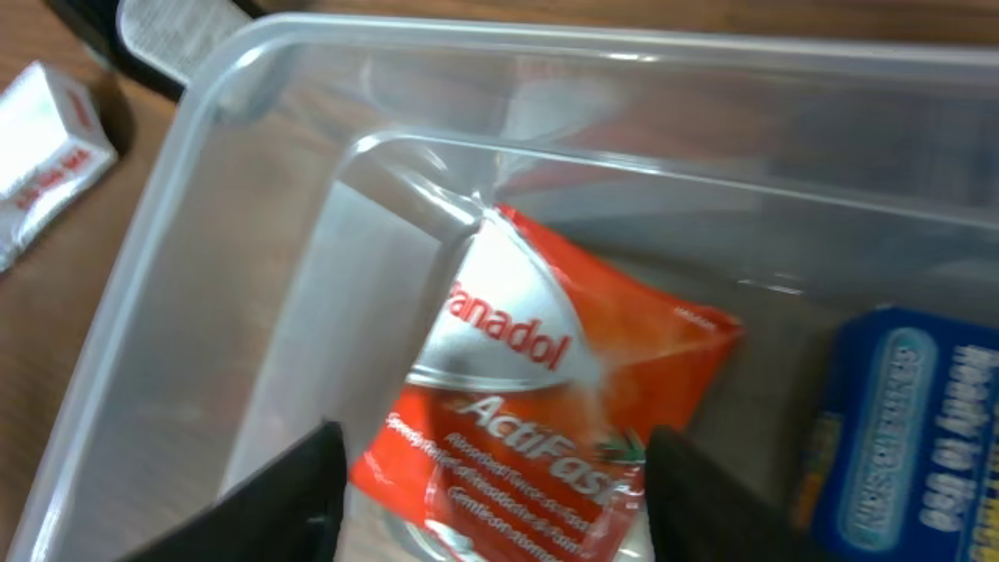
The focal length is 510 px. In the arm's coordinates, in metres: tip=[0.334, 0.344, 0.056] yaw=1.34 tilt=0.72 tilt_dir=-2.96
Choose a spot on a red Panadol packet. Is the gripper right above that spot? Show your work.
Red Panadol packet: at (570, 359)
Where the gripper would land: (519, 455)
Gap right in the image ≈ 0.013 m
Gap up in the image ≈ 0.020 m
Image right, in the arm's axes = (cos(yaw), sin(yaw)) = (cos(1.34), sin(1.34)) = (0.229, 0.973)
Image up, in the arm's axes = (-sin(yaw), cos(yaw)) = (-0.973, 0.229)
Move = gap right * image right + gap up * image up = 0.013 * (0.229, 0.973) + 0.020 * (-0.973, 0.229) = (-0.016, 0.017) m
New position = tip + move = (0.334, 0.344) + (-0.016, 0.017) = (0.318, 0.361) m
Distance to move = sqrt((-0.016)^2 + 0.017^2) = 0.023 m
Lined up (within 0.02 m)? 0.023 >= 0.02, so no
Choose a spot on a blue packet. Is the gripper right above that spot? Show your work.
Blue packet: at (899, 484)
Where the gripper would land: (519, 455)
Gap right in the image ≈ 0.074 m
Gap up in the image ≈ -0.004 m
Image right, in the arm's axes = (cos(yaw), sin(yaw)) = (cos(1.34), sin(1.34)) = (0.229, 0.973)
Image up, in the arm's axes = (-sin(yaw), cos(yaw)) = (-0.973, 0.229)
Move = gap right * image right + gap up * image up = 0.074 * (0.229, 0.973) + (-0.004) * (-0.973, 0.229) = (0.021, 0.071) m
New position = tip + move = (0.334, 0.344) + (0.021, 0.071) = (0.355, 0.415) m
Distance to move = sqrt(0.021^2 + 0.071^2) = 0.074 m
Lined up (within 0.02 m)? 0.074 >= 0.02, so no
